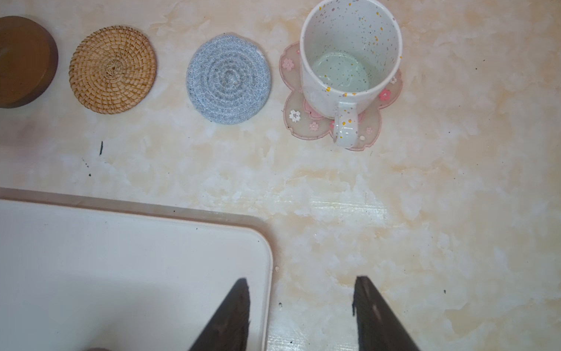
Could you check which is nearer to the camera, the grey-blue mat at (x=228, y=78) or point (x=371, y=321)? Point (x=371, y=321).
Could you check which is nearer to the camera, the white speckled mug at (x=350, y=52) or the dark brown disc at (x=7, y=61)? The white speckled mug.
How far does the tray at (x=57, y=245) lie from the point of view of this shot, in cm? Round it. Around 32 centimeters.
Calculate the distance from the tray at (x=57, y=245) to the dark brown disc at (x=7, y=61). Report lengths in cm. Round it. Around 23 centimeters.
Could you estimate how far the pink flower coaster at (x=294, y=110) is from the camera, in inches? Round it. Around 12 inches.
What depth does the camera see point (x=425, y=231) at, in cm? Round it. Around 28 centimeters.
